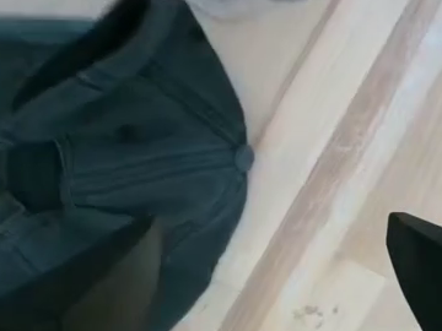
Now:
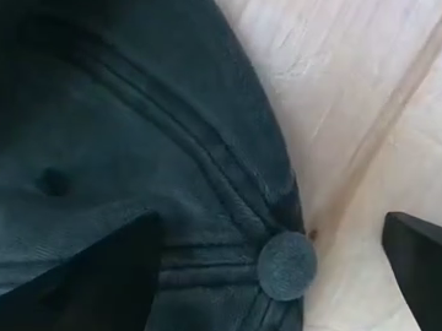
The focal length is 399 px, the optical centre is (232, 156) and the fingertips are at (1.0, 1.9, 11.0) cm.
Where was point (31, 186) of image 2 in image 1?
[111, 133]
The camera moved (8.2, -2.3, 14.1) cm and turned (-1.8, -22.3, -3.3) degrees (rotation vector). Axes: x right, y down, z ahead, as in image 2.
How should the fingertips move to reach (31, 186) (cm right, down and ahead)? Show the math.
Same point in image 1: (111, 133)
Lens distortion: small
With the camera's turn undone = (111, 133) rotated by (1.8, 22.3, 3.3) degrees = (272, 119)
Parallax in x = 272 - 31 = 241 px
Pixels from centre = 272 - 232 = 40 px
Depth = (focal length * move right - pixels from centre * move ahead) / parallax = (399 * 8.2 - 40 * 14.1) / 241 = (3271.8 - 564) / 241 = 2707.8 / 241 = 11.2 cm
Right of the camera = (x - centre x) * depth / focal length = (31 - 232) * 11.2 / 399 = -5.6 cm
Down from the camera = (y - centre y) * depth / focal length = (186 - 156) * 11.2 / 399 = 0.8 cm
From the fingertips = (right, down, depth) - fingertips = (-5.6, 0.8, 11.2) - (1.0, 1.9, 11.0) = (-6.6, -1.1, 0.2) cm
Would closing now pinch that exact spot? no
